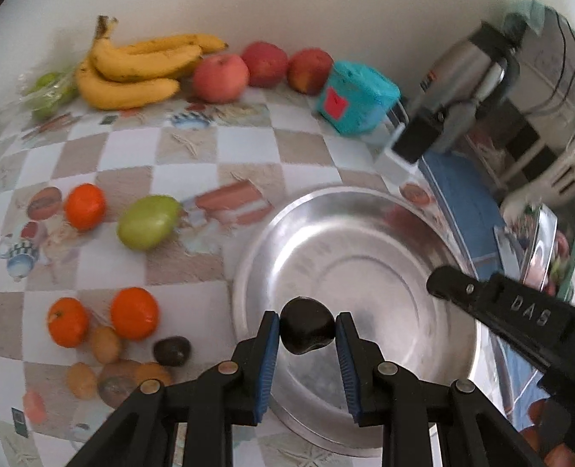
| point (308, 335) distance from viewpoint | 113 millimetres |
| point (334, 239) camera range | 242 millimetres |
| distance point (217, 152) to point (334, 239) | 152 millimetres |
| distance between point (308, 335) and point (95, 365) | 165 millimetres |
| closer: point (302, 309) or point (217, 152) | point (302, 309) |
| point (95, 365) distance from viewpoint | 137 millimetres |
